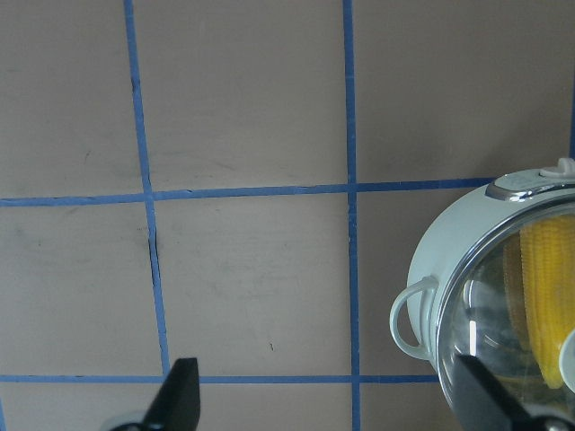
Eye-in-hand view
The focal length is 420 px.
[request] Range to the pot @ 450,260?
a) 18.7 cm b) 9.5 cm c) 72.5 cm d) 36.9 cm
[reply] d
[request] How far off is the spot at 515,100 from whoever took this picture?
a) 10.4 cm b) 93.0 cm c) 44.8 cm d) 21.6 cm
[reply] c
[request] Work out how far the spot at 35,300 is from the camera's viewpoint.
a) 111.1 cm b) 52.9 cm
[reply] b
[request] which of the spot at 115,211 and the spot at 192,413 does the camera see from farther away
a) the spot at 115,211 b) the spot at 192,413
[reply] a
